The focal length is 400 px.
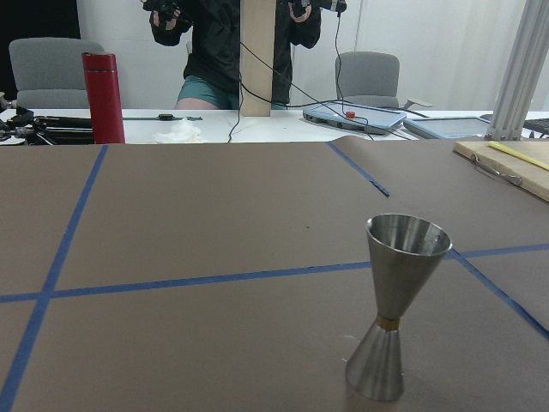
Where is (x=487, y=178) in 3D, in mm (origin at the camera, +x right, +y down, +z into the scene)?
(345, -48, 647)

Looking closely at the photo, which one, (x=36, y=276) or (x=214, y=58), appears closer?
(x=36, y=276)

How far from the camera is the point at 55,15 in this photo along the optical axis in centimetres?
202.1

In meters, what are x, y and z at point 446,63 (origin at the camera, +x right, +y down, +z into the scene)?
(1.238, -1.042, 2.876)

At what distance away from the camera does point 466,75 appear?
2852mm

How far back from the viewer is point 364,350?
274mm

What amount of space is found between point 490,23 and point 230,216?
284.2 centimetres

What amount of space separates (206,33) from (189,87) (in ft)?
0.698

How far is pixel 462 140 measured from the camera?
0.819m

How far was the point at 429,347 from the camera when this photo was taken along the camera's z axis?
312 mm

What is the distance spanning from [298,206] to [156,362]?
28.4 cm

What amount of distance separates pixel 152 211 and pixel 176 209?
0.093 ft

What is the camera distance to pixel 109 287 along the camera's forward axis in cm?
35.2

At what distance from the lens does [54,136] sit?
2.780 ft

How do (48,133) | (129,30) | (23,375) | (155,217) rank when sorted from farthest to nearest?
(129,30) → (48,133) → (155,217) → (23,375)

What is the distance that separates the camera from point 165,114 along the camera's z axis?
124.7 cm

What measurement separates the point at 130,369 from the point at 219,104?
1.359 metres

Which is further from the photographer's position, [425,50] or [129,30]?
[425,50]

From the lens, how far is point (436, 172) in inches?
26.04

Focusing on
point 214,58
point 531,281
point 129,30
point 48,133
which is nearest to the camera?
point 531,281

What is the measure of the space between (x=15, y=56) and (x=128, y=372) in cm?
220.6

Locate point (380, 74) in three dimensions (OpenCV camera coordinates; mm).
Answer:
(628, -799, 2377)

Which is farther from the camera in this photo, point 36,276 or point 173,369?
point 36,276
